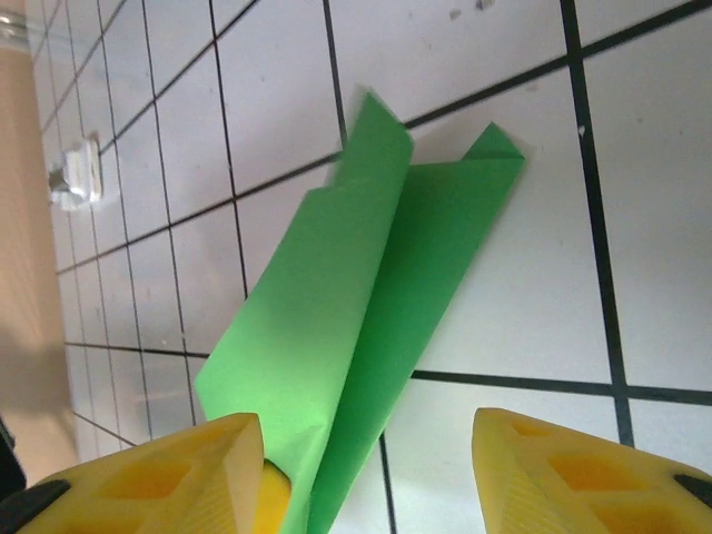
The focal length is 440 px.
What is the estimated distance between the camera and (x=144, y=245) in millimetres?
383

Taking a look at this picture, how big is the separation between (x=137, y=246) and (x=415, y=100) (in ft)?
1.037

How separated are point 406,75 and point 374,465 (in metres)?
0.172

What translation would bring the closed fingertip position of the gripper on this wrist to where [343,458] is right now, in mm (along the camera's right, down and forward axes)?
(-8, 49, 102)

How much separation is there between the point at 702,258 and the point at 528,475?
8.8cm

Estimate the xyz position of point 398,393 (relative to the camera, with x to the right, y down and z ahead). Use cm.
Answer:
(1.8, 5.2, 18.6)

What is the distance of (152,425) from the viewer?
0.405 m

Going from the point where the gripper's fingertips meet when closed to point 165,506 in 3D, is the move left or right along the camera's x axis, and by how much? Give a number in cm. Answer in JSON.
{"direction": "left", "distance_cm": 2.8}

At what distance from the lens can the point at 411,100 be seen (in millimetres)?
172

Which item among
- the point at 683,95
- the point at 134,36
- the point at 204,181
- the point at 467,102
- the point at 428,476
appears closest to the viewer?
the point at 683,95

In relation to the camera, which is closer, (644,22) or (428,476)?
(644,22)

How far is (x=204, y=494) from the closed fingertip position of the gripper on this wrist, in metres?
0.038

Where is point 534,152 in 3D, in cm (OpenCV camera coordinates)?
(5.7, -3.8, 14.0)

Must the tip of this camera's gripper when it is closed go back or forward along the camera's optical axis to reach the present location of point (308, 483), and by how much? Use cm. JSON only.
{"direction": "forward", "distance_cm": 6.5}

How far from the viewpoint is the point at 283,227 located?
0.781ft

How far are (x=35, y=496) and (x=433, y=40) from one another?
17.3 cm

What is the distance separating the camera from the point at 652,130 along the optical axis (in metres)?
0.118

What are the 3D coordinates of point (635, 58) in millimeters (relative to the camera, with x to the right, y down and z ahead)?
(77, -58, 119)

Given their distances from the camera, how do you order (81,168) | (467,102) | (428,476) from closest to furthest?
(467,102) < (428,476) < (81,168)

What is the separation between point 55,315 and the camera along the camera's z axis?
674 mm

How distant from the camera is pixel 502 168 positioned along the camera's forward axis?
0.147 metres

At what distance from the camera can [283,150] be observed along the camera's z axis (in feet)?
0.763

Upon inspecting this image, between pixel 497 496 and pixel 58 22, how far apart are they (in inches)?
26.29

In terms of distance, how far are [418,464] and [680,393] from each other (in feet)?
0.338

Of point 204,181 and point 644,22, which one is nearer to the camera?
point 644,22

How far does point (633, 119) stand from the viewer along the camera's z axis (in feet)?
0.396

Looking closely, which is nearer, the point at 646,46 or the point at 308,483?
the point at 646,46
